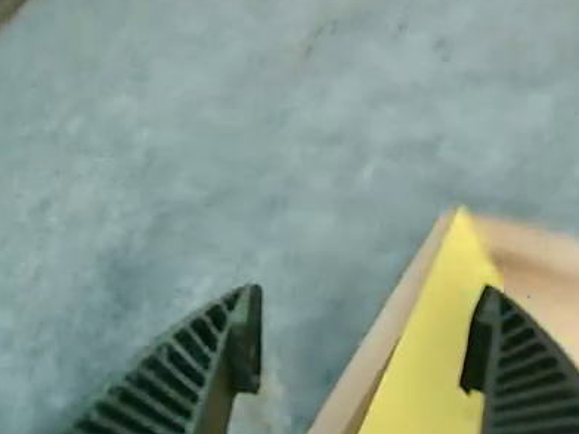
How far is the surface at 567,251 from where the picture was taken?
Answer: Roughly 6.9 inches from the viewpoint.
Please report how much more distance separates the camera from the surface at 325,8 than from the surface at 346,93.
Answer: by 2.2 inches
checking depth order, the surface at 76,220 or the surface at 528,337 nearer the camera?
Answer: The surface at 528,337.
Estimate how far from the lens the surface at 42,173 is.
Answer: Its depth is about 15.5 inches.
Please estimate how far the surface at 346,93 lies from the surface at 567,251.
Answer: Somewhere around 5.3 inches.
